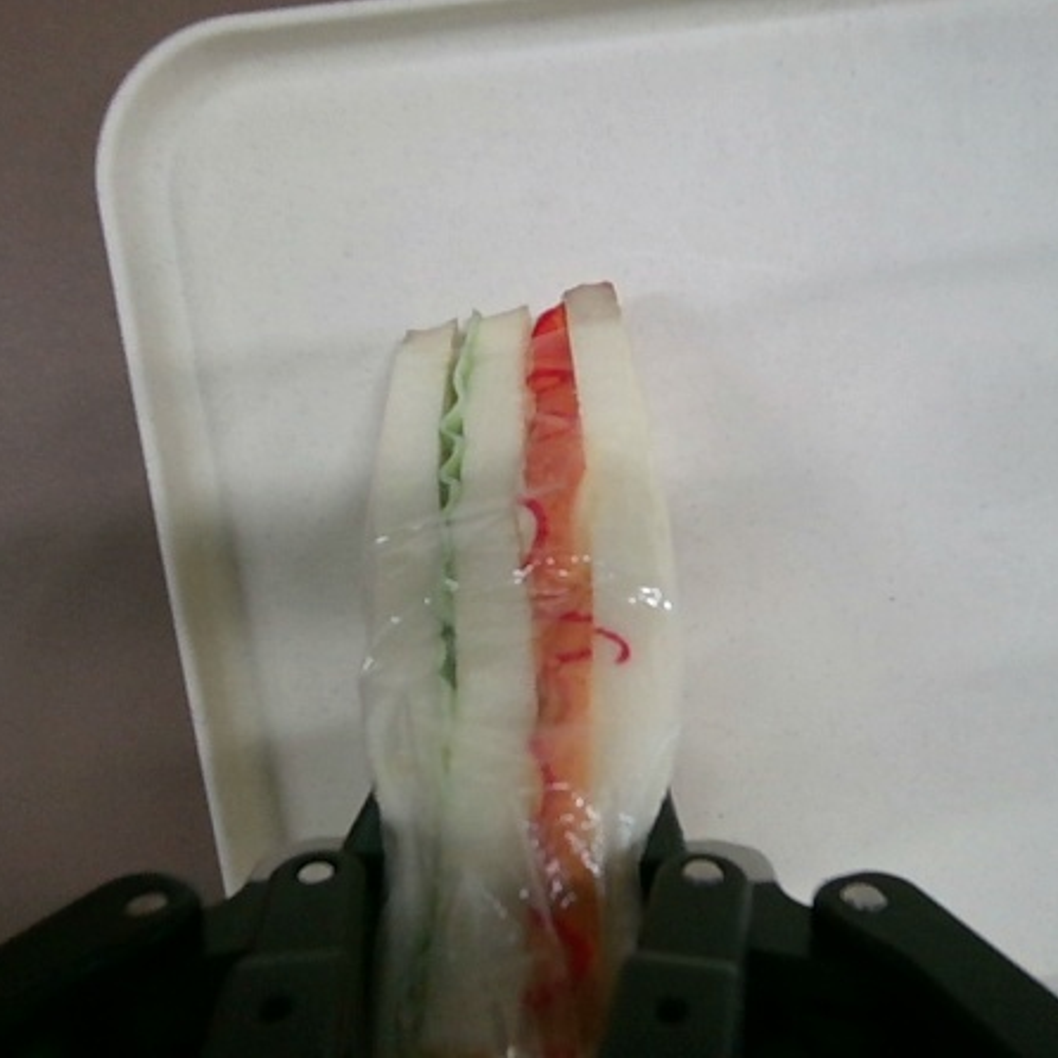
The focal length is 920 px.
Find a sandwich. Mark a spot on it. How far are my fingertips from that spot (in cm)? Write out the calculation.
Where the fingertips would meet: at (531, 795), depth ≈ 16.3 cm
Sandwich: at (525, 634), depth ≈ 13.7 cm
Ahead = object depth - fingertip depth = 13.7 - 16.3 = -2.6 cm
Right of the fingertips ≈ 0.1 cm
Down from the fingertips ≈ -3.3 cm
Total distance = √(ahead² + right² + down²) = √((-2.6)² + 0.1² + (-3.3)²) = 4.2 cm
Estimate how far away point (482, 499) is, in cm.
15.4
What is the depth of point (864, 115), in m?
0.208
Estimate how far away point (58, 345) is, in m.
0.208
